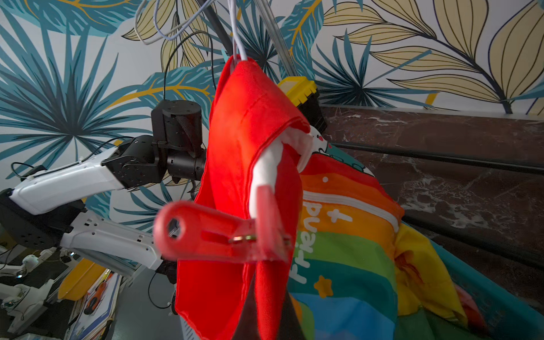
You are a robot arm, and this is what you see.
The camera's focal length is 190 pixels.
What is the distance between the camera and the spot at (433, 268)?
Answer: It's roughly 24.7 centimetres from the lens.
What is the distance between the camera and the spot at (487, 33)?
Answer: It's roughly 40.6 centimetres from the lens.
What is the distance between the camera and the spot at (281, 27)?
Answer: It's roughly 77.8 centimetres from the lens.
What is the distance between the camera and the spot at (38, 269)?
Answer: It's roughly 91.5 centimetres from the lens.
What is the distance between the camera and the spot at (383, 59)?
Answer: It's roughly 58.1 centimetres from the lens.
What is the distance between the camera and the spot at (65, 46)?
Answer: It's roughly 49.8 centimetres from the lens.
